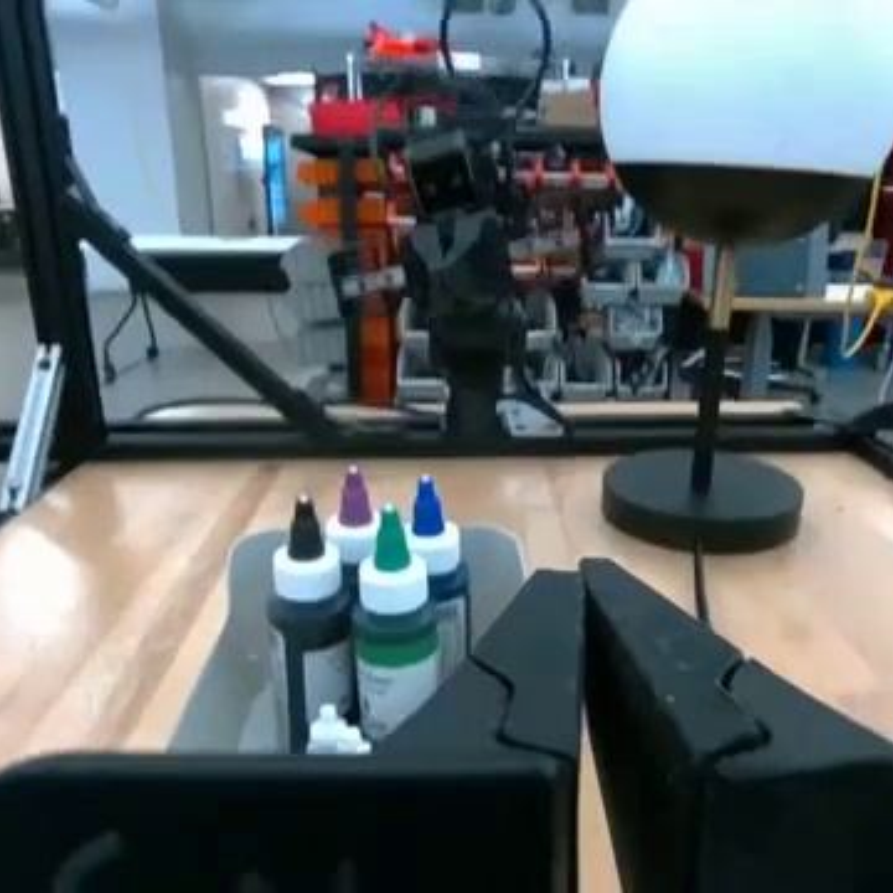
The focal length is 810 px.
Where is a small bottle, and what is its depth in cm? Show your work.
Location: (311, 648)
Edges: (272, 626), (348, 622)
Apparent size = √((348 − 272)² + (626 − 622)²) = 76 px
Actual size ≈ 3.2 cm
Distance = focal length × actual size ÷ apparent size = 810 × 3.2 ÷ 76 = 34.1 cm
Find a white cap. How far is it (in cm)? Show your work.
Location: (306, 579)
Edges: (274, 573), (341, 573)
Apparent size = 341 − 274 = 67 px
Actual size ≈ 2.7 cm
Distance = focal length × actual size ÷ apparent size = 810 × 2.7 ÷ 67 = 32.6 cm
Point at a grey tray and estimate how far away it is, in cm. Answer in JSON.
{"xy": [229, 718], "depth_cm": 35.5}
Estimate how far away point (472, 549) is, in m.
0.391
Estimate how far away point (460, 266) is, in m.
0.523
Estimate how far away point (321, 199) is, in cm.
263.0
